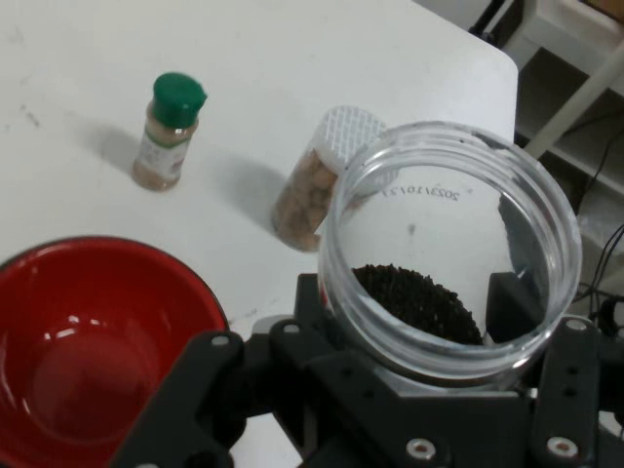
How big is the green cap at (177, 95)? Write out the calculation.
Physical size ~ 4.0 cm
Opposite edges: (164, 125), (187, 75)
Apparent size = sqrt((187 - 164)**2 + (125 - 75)**2) = 55 px
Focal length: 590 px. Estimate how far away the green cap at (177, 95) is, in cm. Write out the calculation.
Depth = focal length * physical size / apparent size = 590 * 4.0 / 55 = 42.9 cm
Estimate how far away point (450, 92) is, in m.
0.732
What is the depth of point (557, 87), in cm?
150.1
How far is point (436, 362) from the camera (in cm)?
14.1
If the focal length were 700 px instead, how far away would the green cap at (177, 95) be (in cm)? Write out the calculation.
Depth = focal length * physical size / apparent size = 700 * 4.0 / 55 = 50.9 cm
